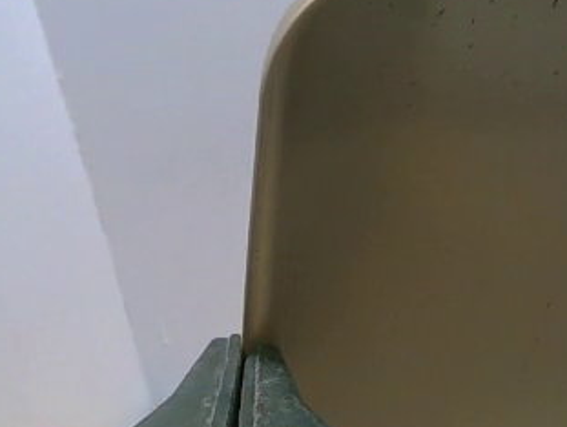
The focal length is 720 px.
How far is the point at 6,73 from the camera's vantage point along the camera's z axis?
0.62 m

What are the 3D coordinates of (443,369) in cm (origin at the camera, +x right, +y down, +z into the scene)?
(3.9, 3.8, 17.1)

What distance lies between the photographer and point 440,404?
0.17 meters

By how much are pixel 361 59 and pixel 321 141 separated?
0.056 feet

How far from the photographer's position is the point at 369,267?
0.16 m

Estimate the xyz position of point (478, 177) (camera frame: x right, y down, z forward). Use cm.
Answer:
(4.1, -0.7, 15.3)

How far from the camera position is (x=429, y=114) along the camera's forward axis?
0.477 feet

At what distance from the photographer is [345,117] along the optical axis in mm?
142

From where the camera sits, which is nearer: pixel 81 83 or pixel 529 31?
pixel 529 31

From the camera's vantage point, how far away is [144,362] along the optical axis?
0.85 meters

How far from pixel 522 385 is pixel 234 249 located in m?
0.58

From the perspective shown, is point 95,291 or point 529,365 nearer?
point 529,365

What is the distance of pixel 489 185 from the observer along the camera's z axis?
15.4cm

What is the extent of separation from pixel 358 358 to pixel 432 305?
21 mm

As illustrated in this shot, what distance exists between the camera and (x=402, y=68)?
140mm

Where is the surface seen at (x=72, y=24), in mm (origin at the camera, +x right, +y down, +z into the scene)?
(-196, -173, 672)

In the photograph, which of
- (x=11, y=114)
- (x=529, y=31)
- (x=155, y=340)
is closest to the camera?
(x=529, y=31)

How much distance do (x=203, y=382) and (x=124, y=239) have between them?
0.68m

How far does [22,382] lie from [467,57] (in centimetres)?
58.7

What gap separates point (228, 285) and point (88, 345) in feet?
0.53

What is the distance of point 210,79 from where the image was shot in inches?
26.31

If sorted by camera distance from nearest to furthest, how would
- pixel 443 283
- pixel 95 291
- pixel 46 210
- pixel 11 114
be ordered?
pixel 443 283
pixel 11 114
pixel 46 210
pixel 95 291

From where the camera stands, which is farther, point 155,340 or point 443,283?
point 155,340
